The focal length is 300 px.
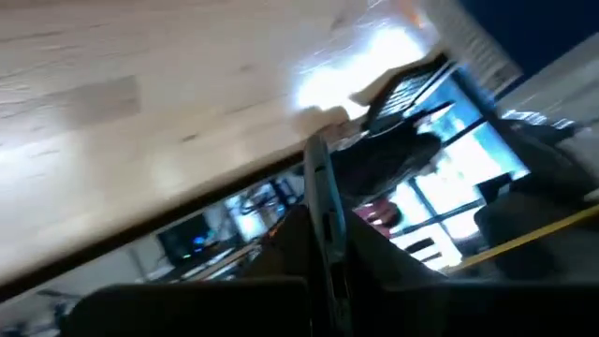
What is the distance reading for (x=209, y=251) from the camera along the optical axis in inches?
138.01

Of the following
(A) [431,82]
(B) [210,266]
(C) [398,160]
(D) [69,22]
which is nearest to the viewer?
(D) [69,22]

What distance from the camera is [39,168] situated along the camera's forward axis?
0.239 meters

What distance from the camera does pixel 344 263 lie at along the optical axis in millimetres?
73

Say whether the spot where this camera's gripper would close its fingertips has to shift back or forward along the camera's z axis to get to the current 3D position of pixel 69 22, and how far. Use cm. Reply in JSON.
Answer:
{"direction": "forward", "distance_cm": 4.9}

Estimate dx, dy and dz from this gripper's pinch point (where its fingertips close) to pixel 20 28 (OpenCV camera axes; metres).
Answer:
(-0.148, -0.087, 0.039)

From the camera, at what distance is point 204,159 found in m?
0.394

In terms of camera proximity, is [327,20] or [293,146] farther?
[293,146]

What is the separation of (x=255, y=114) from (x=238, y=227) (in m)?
3.651

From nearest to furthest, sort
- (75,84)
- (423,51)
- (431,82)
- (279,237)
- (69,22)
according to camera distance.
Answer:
(279,237) < (69,22) < (75,84) < (423,51) < (431,82)

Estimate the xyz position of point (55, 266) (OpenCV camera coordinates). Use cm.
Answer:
(-33.7, 13.6, 41.7)

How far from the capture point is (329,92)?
432 millimetres

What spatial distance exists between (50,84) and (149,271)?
385.0cm

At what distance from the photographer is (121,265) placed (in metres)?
3.409

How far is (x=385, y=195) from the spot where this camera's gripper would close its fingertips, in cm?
136.7

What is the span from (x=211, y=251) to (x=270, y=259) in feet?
12.189

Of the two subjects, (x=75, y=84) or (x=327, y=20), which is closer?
(x=75, y=84)

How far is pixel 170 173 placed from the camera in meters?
0.376

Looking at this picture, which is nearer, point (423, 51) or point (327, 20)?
point (327, 20)

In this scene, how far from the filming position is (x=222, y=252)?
3.570 m

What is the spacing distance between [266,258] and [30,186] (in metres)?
0.287

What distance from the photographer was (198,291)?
3.6cm

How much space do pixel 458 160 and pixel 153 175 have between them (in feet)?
13.254

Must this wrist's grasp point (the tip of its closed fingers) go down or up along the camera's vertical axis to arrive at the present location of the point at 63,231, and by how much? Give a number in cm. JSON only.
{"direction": "down", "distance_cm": 5.6}

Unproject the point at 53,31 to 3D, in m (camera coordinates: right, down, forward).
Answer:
(-0.128, -0.072, 0.158)

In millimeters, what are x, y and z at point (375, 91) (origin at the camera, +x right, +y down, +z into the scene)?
(136, -137, 540)

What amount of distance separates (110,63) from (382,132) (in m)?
0.568
